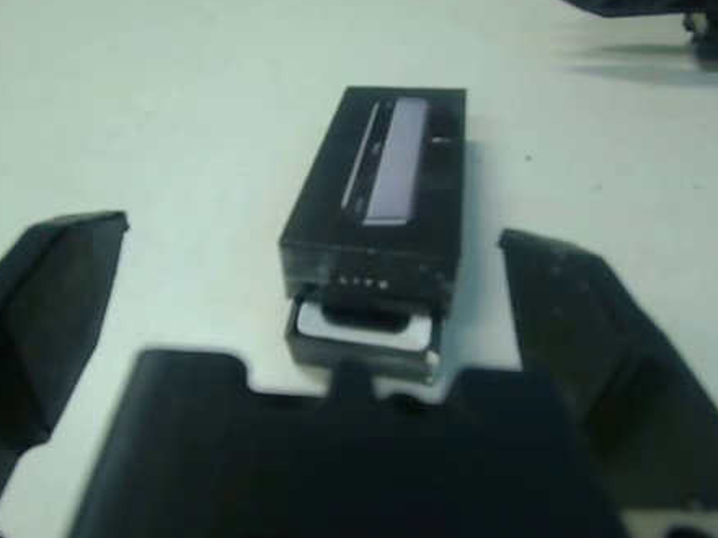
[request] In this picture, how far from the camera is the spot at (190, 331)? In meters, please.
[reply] Roughly 0.179 m
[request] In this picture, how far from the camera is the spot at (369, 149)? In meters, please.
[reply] Roughly 0.175 m
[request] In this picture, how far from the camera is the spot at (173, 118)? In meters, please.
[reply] Roughly 0.259 m
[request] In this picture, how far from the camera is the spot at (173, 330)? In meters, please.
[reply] Roughly 0.180 m
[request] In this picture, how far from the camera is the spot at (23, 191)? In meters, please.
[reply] Roughly 0.232 m
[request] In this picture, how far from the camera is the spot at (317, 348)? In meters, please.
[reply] Roughly 0.156 m
